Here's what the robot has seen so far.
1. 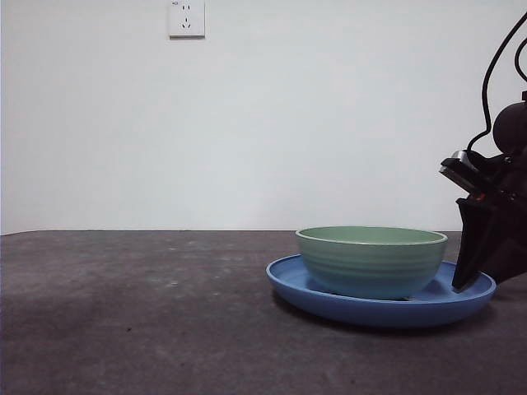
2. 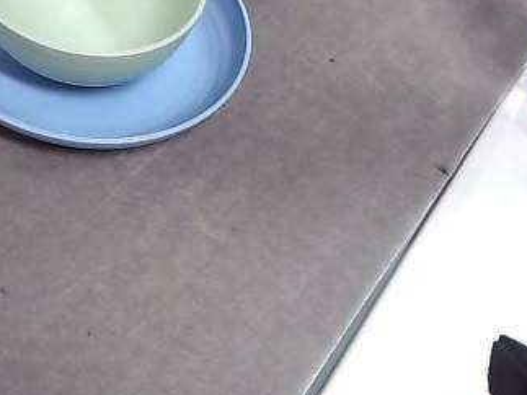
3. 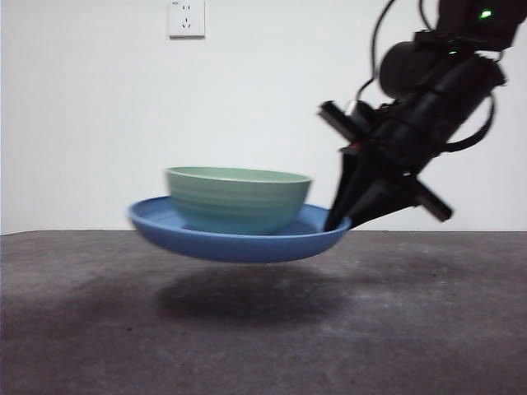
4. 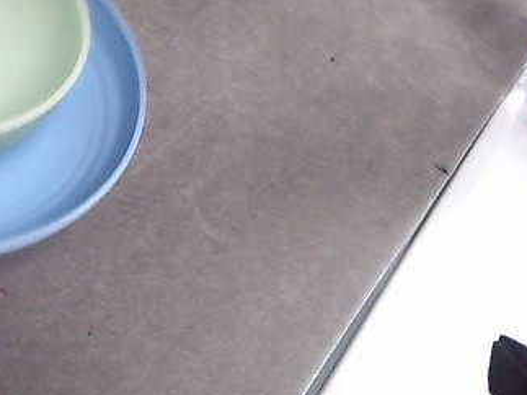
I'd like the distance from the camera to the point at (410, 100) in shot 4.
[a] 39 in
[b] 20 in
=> b
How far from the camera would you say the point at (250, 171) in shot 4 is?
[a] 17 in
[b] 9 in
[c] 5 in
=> a
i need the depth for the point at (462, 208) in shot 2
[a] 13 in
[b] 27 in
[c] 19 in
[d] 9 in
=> c
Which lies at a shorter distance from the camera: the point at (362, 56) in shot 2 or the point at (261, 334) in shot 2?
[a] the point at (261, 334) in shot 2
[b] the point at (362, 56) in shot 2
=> a
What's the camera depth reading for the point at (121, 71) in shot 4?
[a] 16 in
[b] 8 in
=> a
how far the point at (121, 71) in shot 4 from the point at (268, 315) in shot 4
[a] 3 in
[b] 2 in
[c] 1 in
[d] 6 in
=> d
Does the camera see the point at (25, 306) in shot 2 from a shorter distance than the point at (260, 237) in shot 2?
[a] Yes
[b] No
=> a
